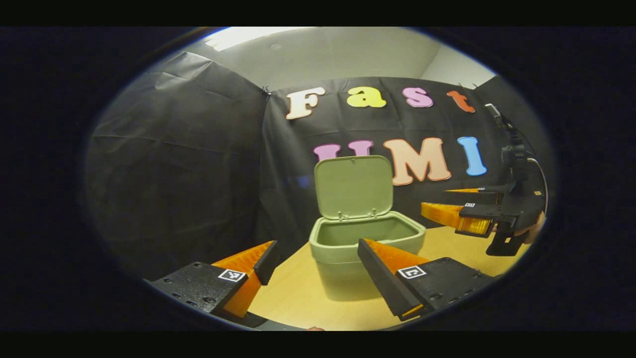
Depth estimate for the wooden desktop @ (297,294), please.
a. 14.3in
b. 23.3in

a. 14.3in

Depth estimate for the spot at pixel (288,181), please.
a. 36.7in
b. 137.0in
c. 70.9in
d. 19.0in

a. 36.7in

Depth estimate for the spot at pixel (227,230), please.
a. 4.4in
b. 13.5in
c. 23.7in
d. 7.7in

c. 23.7in

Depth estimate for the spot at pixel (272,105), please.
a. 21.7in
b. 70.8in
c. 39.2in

c. 39.2in

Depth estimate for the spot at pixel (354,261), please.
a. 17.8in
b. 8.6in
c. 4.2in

b. 8.6in

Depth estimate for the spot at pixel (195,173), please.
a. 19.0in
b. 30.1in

a. 19.0in

